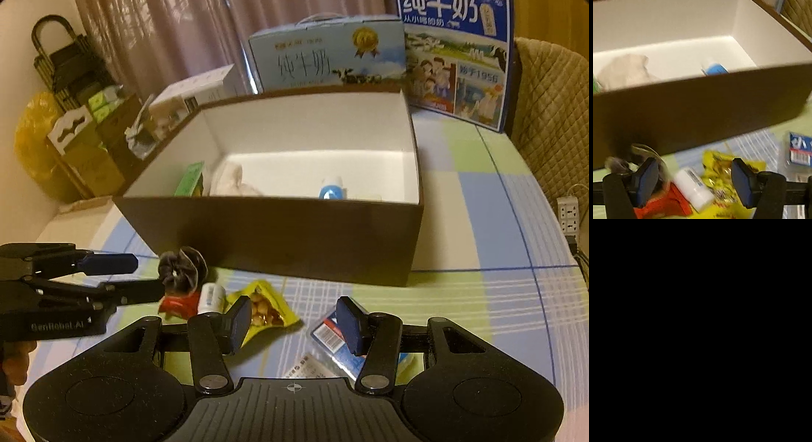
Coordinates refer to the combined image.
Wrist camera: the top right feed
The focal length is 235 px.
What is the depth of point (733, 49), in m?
0.463
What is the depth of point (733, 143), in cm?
31.2
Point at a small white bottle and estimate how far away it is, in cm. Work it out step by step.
Position in the image: (693, 185)
Edges: (684, 196), (702, 181)
Span in the image = sqrt((702 - 684)^2 + (196 - 181)^2) = 23 px
True span: about 2.5 cm
Distance = focal length * true span / span in the image = 235 * 2.5 / 23 = 25.5 cm
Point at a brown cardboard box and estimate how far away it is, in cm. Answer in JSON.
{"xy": [676, 122], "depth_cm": 24.8}
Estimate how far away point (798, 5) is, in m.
0.731
